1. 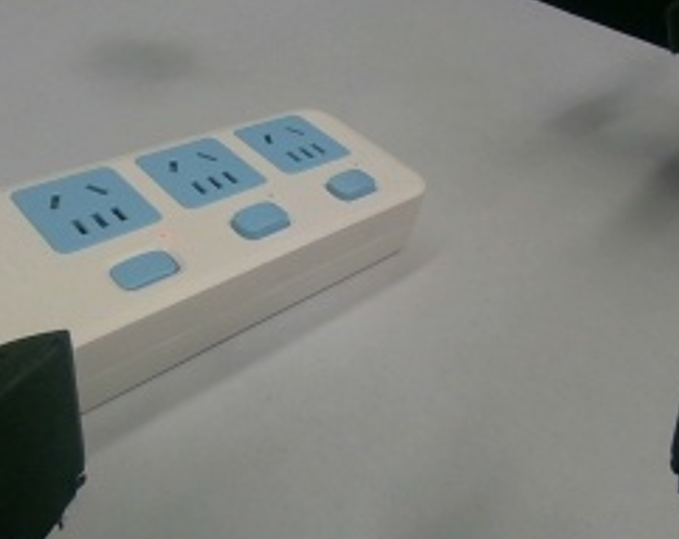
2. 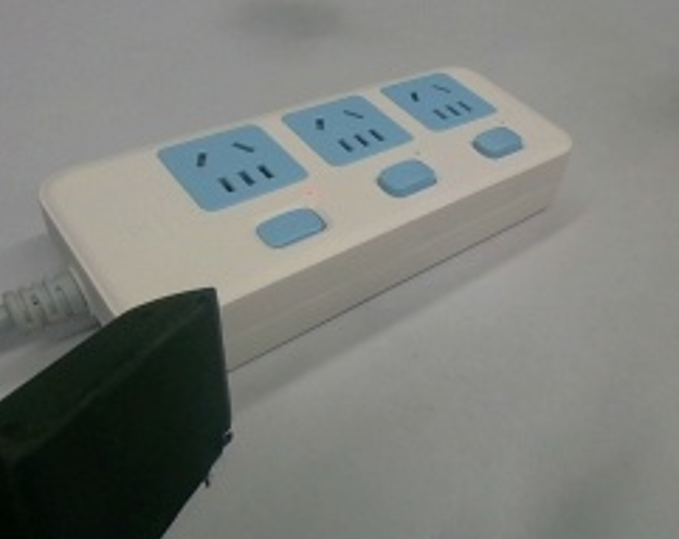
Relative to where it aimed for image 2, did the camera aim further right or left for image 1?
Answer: Right.
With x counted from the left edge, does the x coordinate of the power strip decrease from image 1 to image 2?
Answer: No.
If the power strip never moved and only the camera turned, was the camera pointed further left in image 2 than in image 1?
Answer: Yes.
